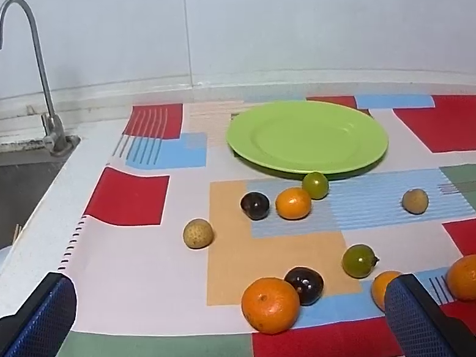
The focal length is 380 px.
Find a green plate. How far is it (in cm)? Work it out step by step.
Location: (280, 136)
Edge pixels: (226, 135), (387, 139)
Apparent size = √((387 − 226)² + (139 − 135)²) = 161 px
True size ≈ 21.3 cm
Depth = focal length × true size / apparent size = 380 × 21.3 / 161 = 50.3 cm
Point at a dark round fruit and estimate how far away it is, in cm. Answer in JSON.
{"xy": [307, 283], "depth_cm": 26.5}
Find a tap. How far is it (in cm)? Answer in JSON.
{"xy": [55, 139], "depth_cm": 53.5}
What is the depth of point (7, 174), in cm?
54.4
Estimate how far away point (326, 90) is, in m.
0.606
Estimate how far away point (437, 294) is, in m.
0.265
